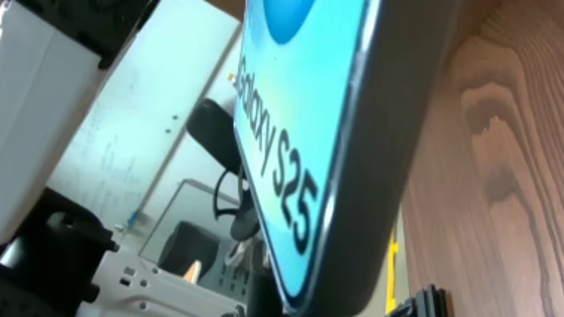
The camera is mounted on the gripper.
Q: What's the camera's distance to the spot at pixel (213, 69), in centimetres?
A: That's 271.4 centimetres.
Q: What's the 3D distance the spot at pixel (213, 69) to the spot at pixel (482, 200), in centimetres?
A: Roughly 230.6 centimetres in a straight line.
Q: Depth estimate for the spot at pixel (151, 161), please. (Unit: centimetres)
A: I'd say 311.3 centimetres.
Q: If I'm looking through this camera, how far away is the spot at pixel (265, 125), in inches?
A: It's about 2.8 inches away.
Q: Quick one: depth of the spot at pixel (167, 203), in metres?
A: About 3.321 metres.
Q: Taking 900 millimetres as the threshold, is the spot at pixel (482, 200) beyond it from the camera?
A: no
